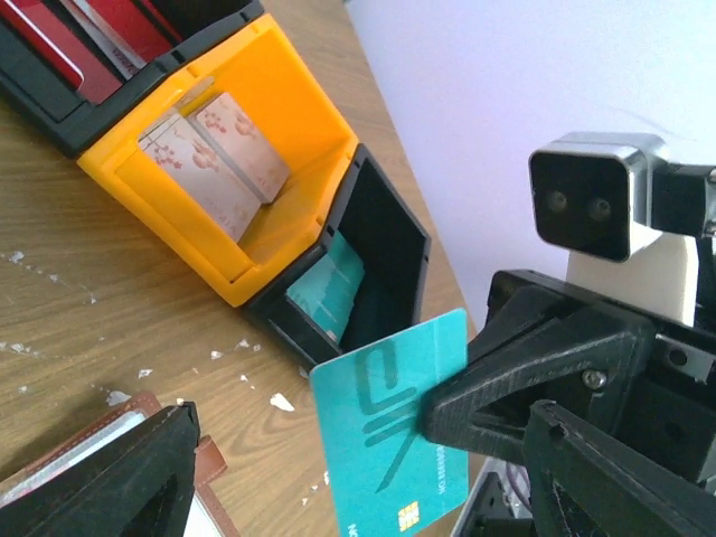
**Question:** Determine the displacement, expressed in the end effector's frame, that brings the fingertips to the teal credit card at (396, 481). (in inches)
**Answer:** Right 0.5in, then down 2.0in, then forward 1.1in.

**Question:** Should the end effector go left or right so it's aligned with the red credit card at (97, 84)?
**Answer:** Left.

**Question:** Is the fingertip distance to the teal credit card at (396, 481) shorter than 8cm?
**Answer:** Yes.

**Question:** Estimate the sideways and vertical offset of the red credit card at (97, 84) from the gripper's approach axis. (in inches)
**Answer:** Left 6.4in, then up 2.4in.

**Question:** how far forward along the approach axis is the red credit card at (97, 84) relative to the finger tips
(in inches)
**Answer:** 8.9in.

